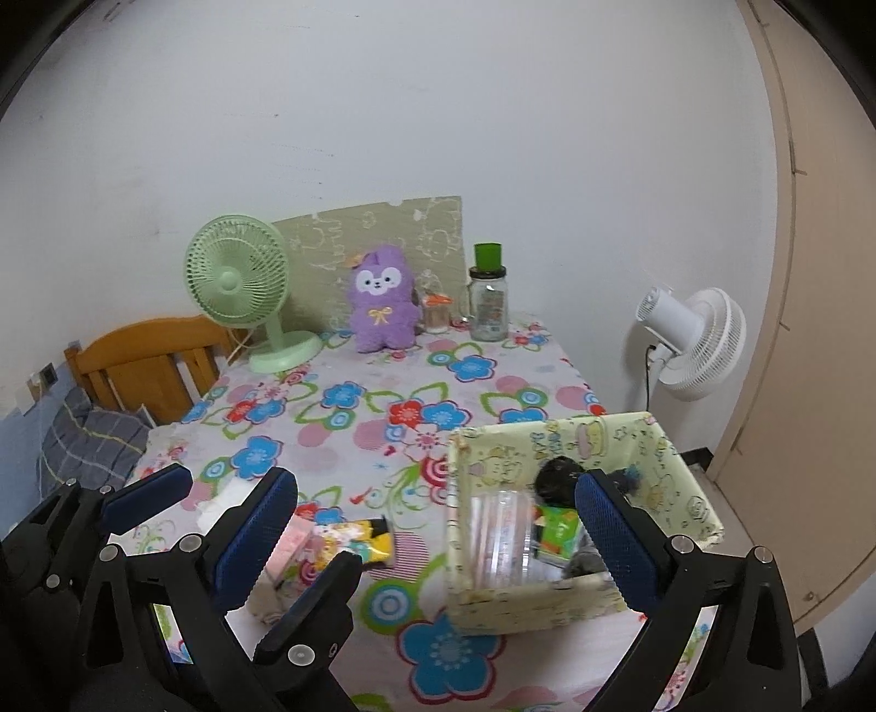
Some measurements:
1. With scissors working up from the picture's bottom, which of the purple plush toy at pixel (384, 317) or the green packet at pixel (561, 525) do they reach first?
the green packet
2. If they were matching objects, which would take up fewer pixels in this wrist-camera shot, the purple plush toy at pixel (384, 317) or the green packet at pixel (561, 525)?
the purple plush toy
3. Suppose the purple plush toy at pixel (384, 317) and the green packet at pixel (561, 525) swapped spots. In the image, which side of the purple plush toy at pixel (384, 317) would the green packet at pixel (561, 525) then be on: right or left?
left
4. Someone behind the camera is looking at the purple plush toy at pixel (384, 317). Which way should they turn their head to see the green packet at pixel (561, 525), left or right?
right
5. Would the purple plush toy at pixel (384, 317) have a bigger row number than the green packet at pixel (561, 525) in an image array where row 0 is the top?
no
